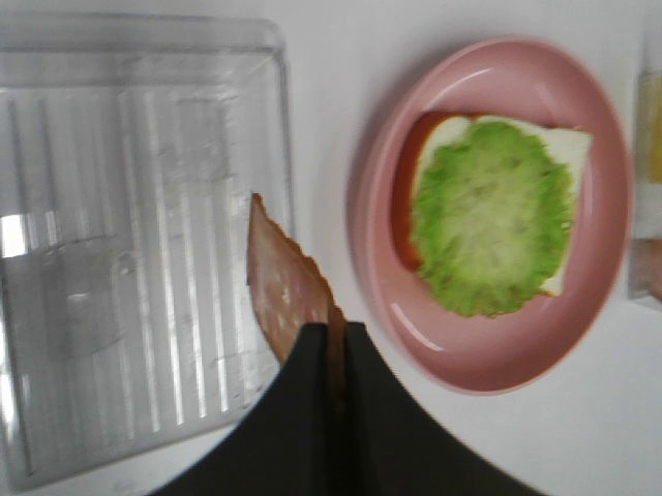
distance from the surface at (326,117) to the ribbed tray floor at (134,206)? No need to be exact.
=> about 110 mm
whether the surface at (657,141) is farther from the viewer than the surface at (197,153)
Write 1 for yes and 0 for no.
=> 1
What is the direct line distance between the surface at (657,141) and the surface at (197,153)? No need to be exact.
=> about 338 mm
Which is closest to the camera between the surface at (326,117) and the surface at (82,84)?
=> the surface at (82,84)
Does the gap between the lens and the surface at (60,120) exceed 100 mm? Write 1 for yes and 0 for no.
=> 1
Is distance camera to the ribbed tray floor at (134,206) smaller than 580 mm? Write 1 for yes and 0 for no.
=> 1
